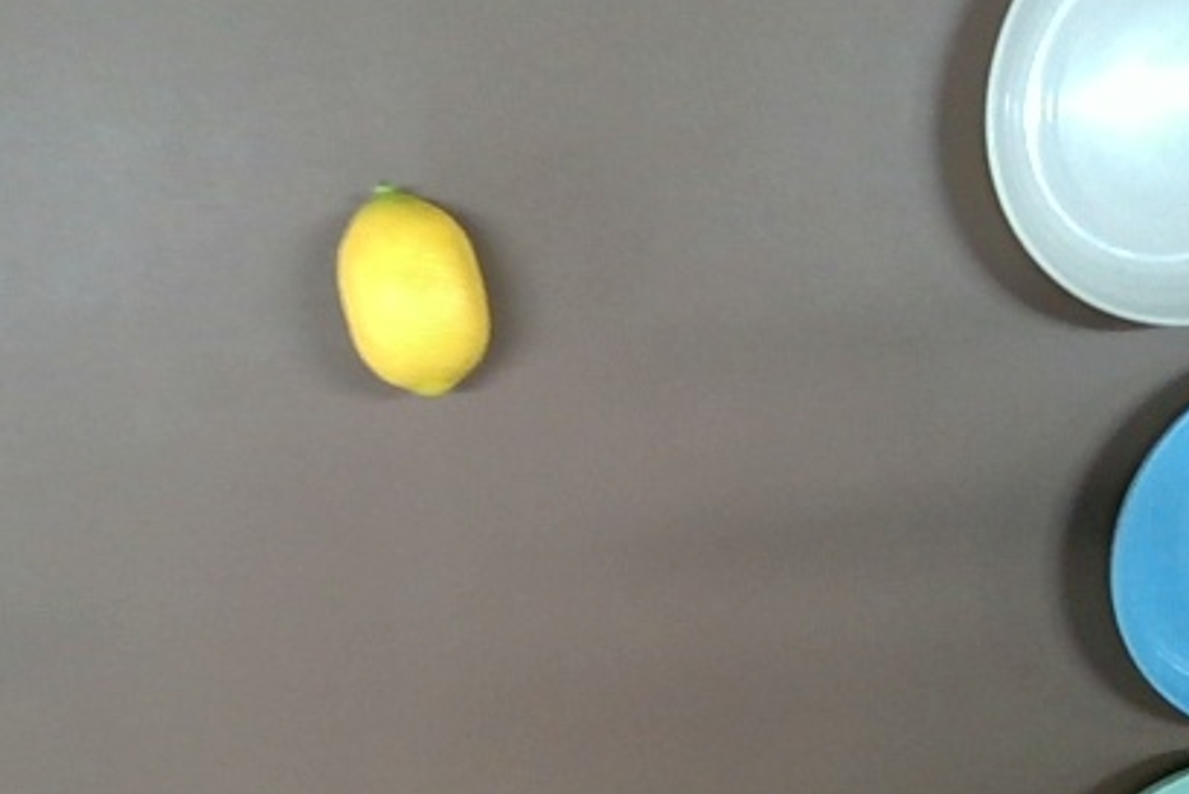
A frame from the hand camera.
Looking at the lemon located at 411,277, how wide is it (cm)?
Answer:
6.1
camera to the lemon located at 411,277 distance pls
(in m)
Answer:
0.472
